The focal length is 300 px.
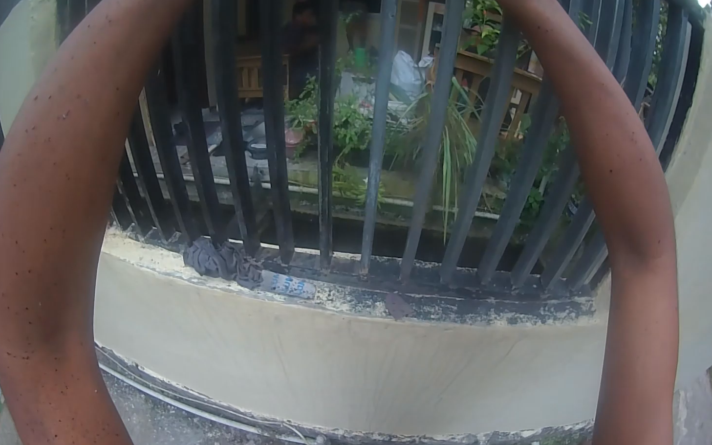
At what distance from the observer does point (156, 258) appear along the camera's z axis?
0.496 meters

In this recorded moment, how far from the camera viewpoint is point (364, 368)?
21.78 inches

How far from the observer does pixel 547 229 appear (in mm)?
373

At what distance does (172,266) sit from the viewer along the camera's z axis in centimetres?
48.9

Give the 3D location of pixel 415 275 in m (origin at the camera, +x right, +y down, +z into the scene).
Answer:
(0.093, 0.083, 0.465)

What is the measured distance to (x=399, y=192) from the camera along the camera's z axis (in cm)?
156.4

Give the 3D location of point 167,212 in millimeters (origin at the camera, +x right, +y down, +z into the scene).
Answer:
(-353, -22, 483)

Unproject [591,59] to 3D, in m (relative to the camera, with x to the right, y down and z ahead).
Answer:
(0.182, -0.130, 0.154)

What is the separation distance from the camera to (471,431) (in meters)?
0.903

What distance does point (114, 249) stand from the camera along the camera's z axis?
48.7cm

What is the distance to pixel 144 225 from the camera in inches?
19.84

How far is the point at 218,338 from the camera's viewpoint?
0.582 meters
